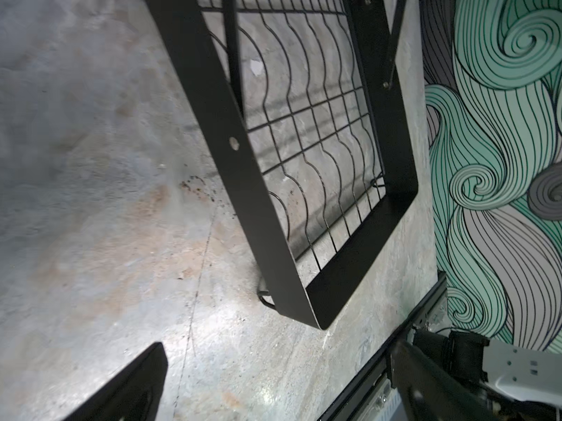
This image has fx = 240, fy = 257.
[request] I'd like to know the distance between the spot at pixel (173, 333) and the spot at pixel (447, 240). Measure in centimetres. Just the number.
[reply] 74.5
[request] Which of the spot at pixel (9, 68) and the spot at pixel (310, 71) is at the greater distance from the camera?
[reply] spot at pixel (310, 71)
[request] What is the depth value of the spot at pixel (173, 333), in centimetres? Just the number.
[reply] 18.1
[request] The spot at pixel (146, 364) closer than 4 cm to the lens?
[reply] No.
